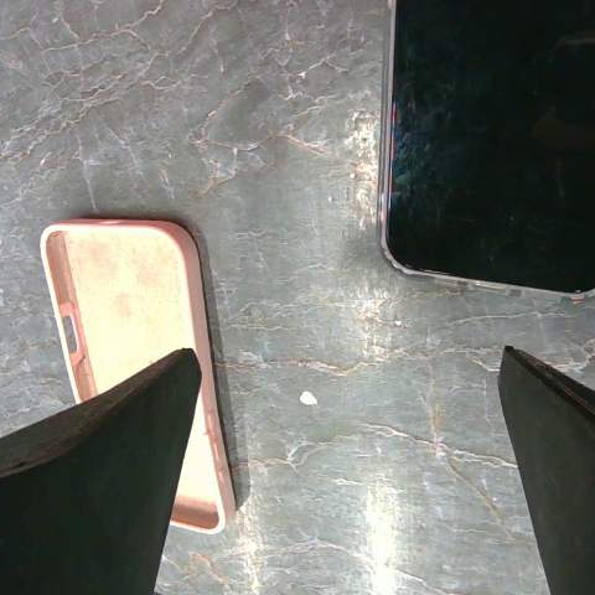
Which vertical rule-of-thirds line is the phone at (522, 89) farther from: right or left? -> Left
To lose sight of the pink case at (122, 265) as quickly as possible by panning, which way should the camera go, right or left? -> Right
